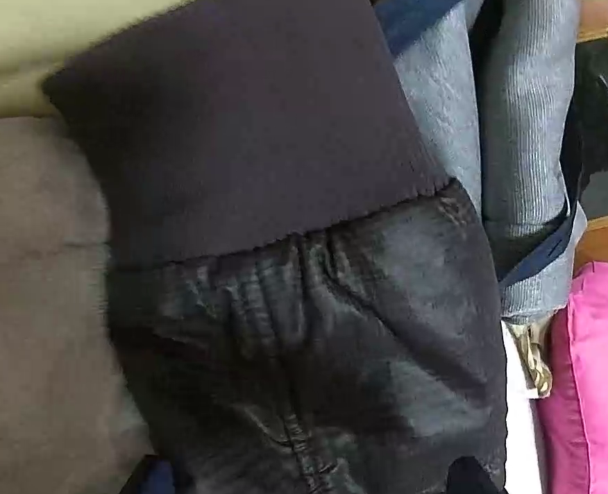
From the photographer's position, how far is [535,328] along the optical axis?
0.312 m

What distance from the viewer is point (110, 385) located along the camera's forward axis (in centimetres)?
10.9

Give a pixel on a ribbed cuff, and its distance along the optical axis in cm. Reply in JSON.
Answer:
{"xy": [238, 114], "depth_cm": 10.7}

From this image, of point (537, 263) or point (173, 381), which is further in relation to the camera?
point (537, 263)

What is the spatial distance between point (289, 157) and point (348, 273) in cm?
3.5

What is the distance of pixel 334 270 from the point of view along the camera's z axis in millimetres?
115

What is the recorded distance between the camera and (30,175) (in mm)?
105

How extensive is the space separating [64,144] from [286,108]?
2.74 inches

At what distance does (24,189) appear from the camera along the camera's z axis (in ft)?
0.334

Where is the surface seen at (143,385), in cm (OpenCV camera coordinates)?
(-4.7, 3.8, 11.3)

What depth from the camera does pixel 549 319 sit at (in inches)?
12.10

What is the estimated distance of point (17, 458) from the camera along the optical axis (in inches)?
2.97

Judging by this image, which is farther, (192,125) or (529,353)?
(529,353)

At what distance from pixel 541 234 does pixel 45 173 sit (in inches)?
7.57

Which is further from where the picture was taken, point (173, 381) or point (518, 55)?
point (518, 55)

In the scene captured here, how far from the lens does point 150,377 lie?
11.3 cm

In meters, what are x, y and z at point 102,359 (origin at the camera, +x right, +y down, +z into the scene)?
(-0.058, 0.029, 0.110)

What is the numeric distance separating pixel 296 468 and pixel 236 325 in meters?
0.048
